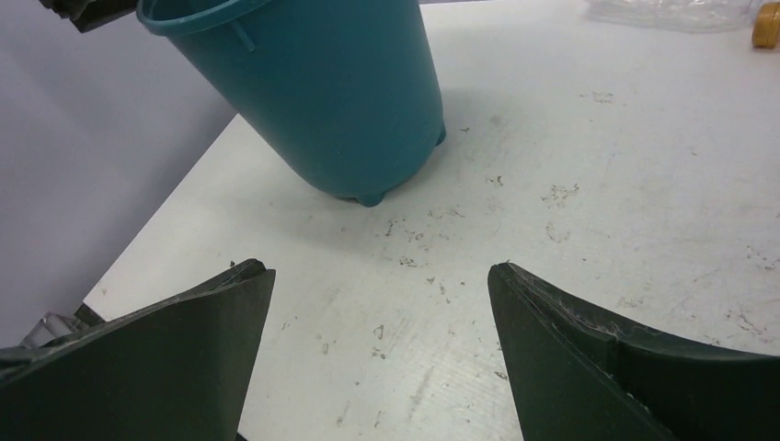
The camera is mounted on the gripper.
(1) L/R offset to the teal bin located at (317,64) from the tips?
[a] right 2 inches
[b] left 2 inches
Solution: [b] left 2 inches
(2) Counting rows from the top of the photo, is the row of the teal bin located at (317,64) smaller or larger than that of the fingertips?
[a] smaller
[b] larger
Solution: [a] smaller
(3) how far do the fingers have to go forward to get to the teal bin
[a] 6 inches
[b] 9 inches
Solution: [b] 9 inches
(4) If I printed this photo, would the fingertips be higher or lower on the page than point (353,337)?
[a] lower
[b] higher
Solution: [b] higher
